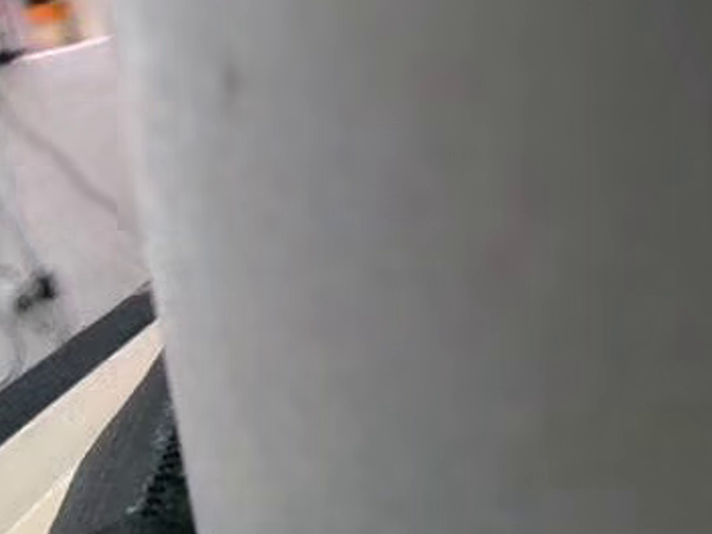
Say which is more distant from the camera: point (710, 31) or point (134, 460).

point (134, 460)

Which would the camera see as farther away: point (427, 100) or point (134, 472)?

point (134, 472)

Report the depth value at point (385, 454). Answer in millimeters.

55 mm

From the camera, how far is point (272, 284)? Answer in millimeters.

53 mm

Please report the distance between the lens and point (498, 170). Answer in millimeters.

46 mm

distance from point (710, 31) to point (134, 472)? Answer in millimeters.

56 mm

